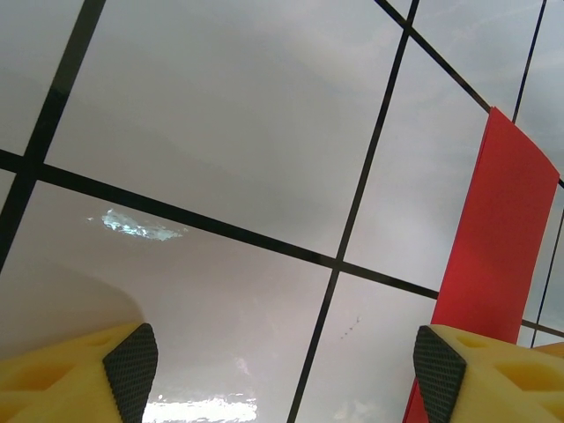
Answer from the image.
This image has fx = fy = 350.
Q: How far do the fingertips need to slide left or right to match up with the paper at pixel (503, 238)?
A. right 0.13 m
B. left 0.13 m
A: A. right 0.13 m
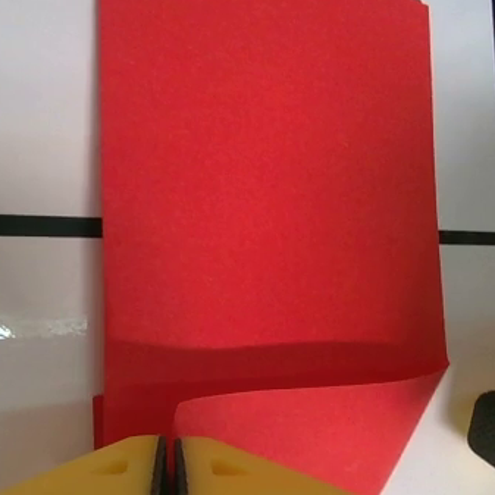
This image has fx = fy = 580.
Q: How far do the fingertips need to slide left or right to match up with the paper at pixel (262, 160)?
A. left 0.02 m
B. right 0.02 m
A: B. right 0.02 m
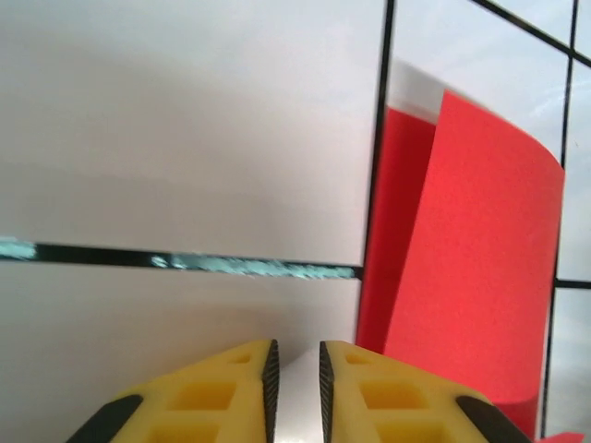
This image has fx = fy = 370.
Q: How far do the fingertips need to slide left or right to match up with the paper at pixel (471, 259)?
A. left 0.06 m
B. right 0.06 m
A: B. right 0.06 m
